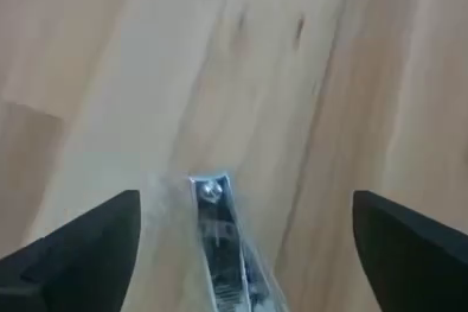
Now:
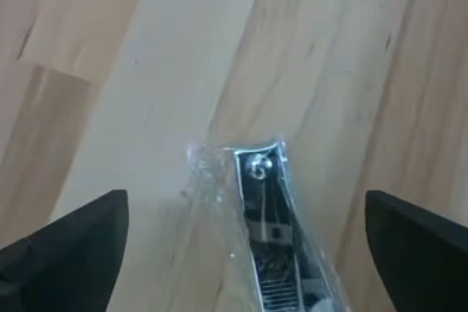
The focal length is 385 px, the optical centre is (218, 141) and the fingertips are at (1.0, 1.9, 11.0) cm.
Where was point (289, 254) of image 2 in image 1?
[237, 261]
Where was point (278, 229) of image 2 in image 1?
[228, 242]
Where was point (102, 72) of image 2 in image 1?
[72, 111]
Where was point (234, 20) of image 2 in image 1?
[188, 68]
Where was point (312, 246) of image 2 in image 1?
[255, 255]
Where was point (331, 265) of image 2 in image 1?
[270, 270]
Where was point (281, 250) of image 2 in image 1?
[230, 259]
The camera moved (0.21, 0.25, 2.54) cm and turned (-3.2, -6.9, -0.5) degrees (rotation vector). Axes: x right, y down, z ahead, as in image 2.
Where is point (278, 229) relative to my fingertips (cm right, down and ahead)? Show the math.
Match in image 1: (228, 242)
Lens distortion: small
Corrected for the turn = (228, 242) rotated by (3.2, 6.9, 0.5) degrees = (274, 220)
Shift in y = 220 − 229 = -9 px, too small to triangulate
Depth by eye ≈ 12.6 cm
Right of the camera = (x − centre x) × depth ÷ focal length = (278 − 218) × 12.6 ÷ 385 = 2.0 cm
Down from the camera = (y − centre y) × depth ÷ focal length = (229 − 141) × 12.6 ÷ 385 = 2.9 cm
From the fingertips = (right, down, depth) − fingertips = (2.0, 2.9, 12.6) − (1.0, 1.9, 11.0) = (1.0, 1.0, 1.6) cm
Would closing now pinch that exact spot? maybe
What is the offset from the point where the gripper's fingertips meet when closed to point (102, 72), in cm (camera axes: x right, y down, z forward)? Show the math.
Match in image 1: (72, 111)
Lens distortion: small
Corrected for the turn = (72, 111) rotated by (3.2, 6.9, 0.5) degrees = (123, 90)
Shift in x = 123 − 102 = 21 px
Pixels from centre = 123 − 218 = -95 px
Depth = (focal length × move right − pixels from centre × move ahead) ÷ shift = (385 × 0.21 − (-95) × 2.54) ÷ 21 = (80.85 − (-241.3)) ÷ 21 = 322.15 ÷ 21 = 15.3 cm
Right of the camera = (x − centre x) × depth ÷ focal length = (102 − 218) × 15.3 ÷ 385 = -4.6 cm
Down from the camera = (y − centre y) × depth ÷ focal length = (72 − 141) × 15.3 ÷ 385 = -2.7 cm
From the fingertips = (right, down, depth) − fingertips = (-4.6, -2.7, 15.3) − (1.0, 1.9, 11.0) = (-5.6, -4.6, 4.3) cm
Would closing now pinch that exact spot? no
